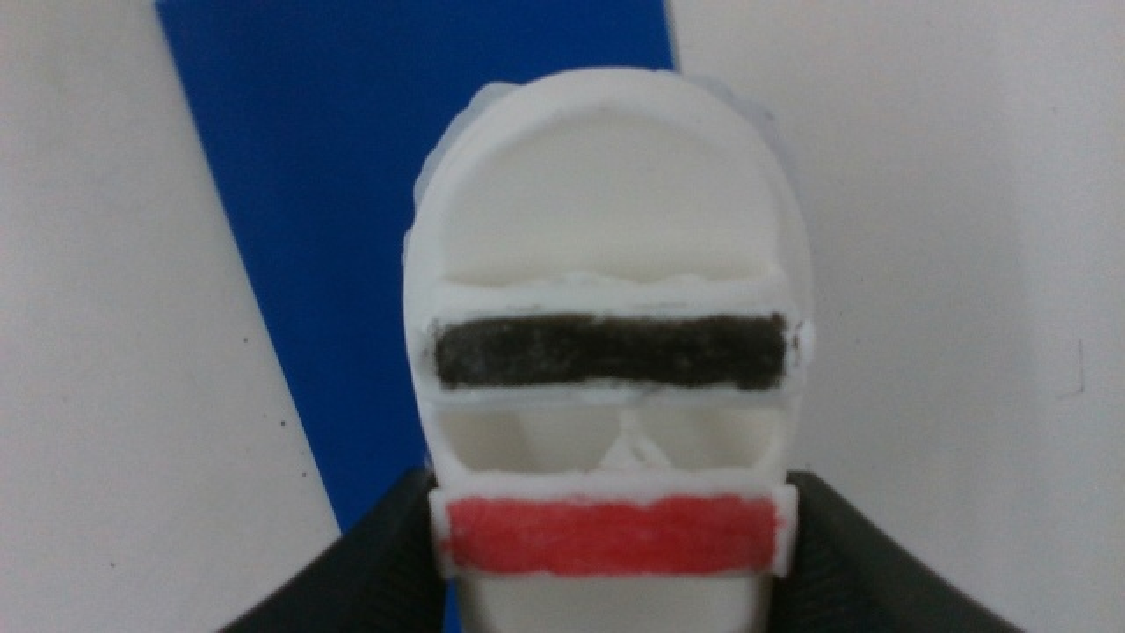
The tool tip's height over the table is 3in.
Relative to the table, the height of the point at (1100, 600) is 0in.
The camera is 7in above the table.
